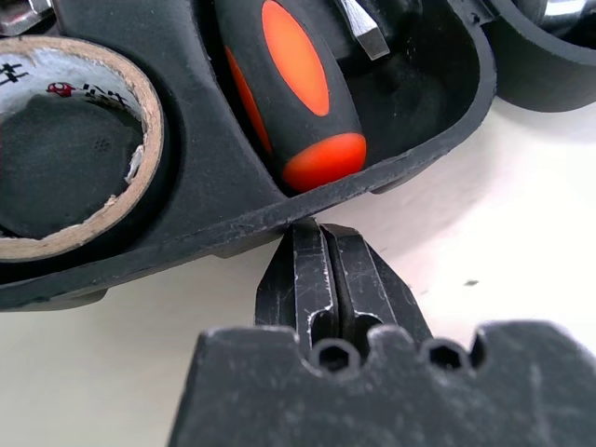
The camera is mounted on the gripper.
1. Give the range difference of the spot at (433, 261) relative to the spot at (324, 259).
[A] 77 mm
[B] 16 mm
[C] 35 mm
[C] 35 mm
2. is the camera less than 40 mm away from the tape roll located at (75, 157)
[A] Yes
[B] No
[B] No
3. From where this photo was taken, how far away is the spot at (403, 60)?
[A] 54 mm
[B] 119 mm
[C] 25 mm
[B] 119 mm
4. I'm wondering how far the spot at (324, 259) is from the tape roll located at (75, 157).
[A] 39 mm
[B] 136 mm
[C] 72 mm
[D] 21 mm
[C] 72 mm
